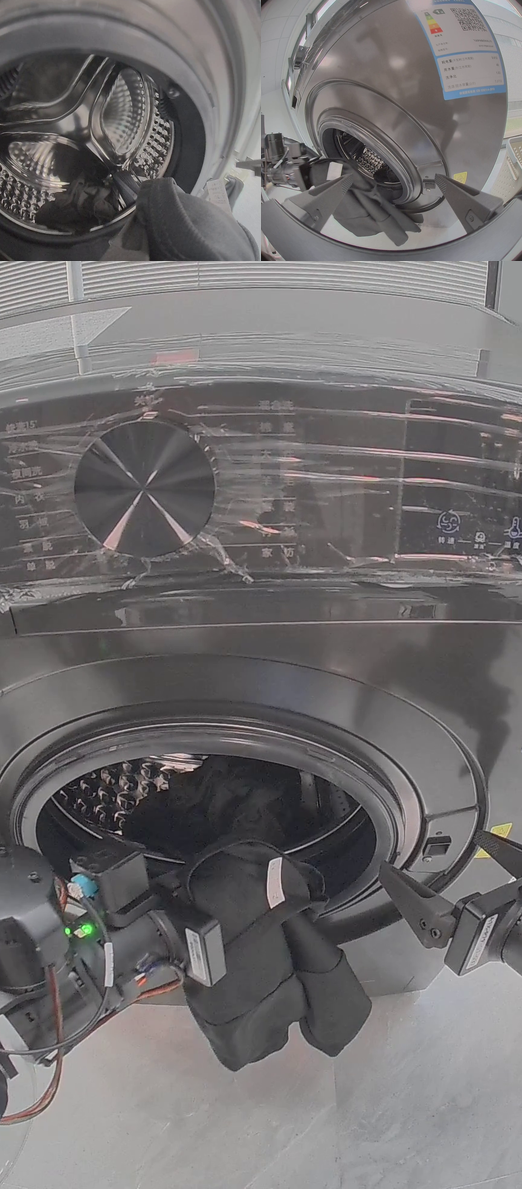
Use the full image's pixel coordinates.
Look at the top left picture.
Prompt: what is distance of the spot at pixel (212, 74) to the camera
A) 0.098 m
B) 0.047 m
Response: A

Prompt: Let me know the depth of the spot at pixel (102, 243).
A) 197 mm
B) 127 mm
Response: A

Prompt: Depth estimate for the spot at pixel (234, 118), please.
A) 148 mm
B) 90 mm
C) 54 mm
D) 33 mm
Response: A

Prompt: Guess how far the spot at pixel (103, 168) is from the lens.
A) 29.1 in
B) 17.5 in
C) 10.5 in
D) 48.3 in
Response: B

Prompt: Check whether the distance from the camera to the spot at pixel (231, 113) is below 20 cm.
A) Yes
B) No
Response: A

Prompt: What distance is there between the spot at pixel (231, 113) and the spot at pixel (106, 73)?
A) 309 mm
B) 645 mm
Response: A

